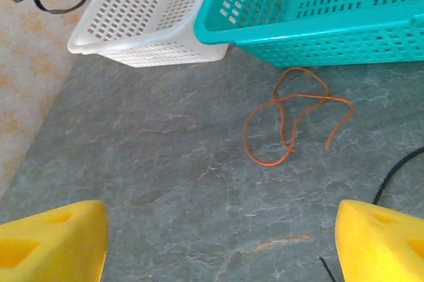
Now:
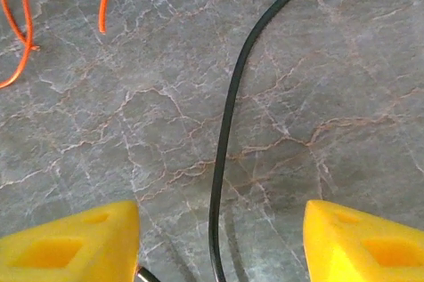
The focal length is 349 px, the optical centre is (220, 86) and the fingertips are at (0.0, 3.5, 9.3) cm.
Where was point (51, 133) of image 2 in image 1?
[288, 190]
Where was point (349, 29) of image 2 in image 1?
out of view
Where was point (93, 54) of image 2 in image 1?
[316, 159]
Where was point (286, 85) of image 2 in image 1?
[411, 193]
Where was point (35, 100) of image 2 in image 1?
[284, 174]
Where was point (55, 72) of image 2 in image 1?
[297, 164]
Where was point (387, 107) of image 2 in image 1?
out of view
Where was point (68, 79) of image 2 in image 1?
[302, 168]
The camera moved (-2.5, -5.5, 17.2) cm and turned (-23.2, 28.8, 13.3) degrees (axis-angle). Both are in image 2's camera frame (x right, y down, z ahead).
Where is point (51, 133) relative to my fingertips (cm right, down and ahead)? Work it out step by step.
Same point in image 1: (288, 190)
Lens distortion: small
Corrected for the turn = (288, 190) rotated by (23.2, -28.8, -13.3) degrees = (113, 47)
Parallax in y = 47 − 133 = -86 px
Pixels from centre = 47 − 86 = -39 px
Depth = (focal length × move down − pixels from centre × move ahead) ÷ parallax = (349 × (-5.5) − (-39) × 17.2) ÷ (-86) = (-1919.5 − (-670.8)) ÷ (-86) = -1248.7 ÷ (-86) = 14.5 cm
Right of the camera = (x − centre x) × depth ÷ focal length = (51 − 220) × 14.5 ÷ 349 = -7.0 cm
Down from the camera = (y − centre y) × depth ÷ focal length = (133 − 86) × 14.5 ÷ 349 = 2.0 cm
From the fingertips = (right, down, depth) − fingertips = (-7.0, 2.0, 14.5) − (0.0, 3.5, 9.3) = (-7.0, -1.5, 5.2) cm
Would the fingertips close on that exact spot? no
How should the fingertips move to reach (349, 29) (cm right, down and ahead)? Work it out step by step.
Same point in image 1: out of view, so can't triangulate
Depth by eye ≈ 12.7 cm
Right of the camera = (x − centre x) × depth ÷ focal length = (349 − 220) × 12.7 ÷ 349 = 4.7 cm
Down from the camera = (y − centre y) × depth ÷ focal length = (29 − 86) × 12.7 ÷ 349 = -2.1 cm
From the fingertips = (right, down, depth) − fingertips = (4.7, -2.1, 12.7) − (0.0, 3.5, 9.3) = (4.7, -5.6, 3.4) cm
Would the fingertips close on that exact spot? no
